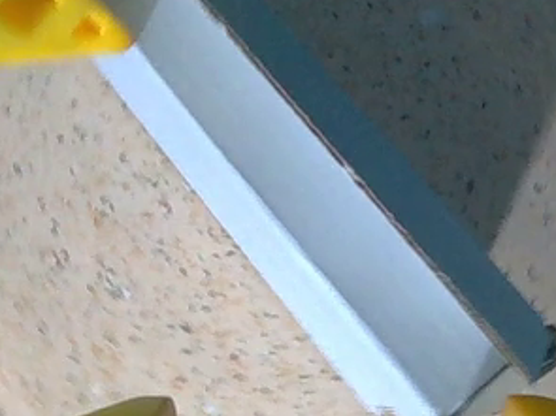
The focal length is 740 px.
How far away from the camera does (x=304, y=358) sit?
0.273 meters

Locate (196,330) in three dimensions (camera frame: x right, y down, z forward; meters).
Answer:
(-0.029, 0.045, 0.276)

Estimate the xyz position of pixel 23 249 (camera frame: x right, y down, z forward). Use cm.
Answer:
(-9.5, 1.5, 28.5)

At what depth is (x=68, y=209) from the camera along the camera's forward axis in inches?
11.32

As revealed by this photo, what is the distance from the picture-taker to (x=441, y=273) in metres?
0.132

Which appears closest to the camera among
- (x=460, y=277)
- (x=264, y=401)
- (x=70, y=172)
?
(x=460, y=277)

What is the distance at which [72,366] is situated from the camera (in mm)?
276

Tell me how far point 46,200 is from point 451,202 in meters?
0.155

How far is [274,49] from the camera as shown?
14.7cm

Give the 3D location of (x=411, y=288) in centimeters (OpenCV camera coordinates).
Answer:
(2.5, 1.5, 13.5)

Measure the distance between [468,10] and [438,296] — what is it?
197 mm

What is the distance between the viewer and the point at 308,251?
0.470 ft

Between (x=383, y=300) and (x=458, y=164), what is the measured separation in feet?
0.519

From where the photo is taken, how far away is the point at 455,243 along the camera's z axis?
0.138 m

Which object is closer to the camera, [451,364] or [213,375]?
[451,364]

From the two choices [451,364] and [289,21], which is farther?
[289,21]

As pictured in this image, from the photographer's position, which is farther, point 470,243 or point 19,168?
point 19,168

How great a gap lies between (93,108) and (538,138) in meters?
0.176

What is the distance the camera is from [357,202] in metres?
0.137

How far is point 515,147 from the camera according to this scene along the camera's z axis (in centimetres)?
28.4

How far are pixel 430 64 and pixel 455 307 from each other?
0.589 ft

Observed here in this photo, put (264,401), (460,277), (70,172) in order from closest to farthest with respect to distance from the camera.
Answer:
1. (460,277)
2. (264,401)
3. (70,172)
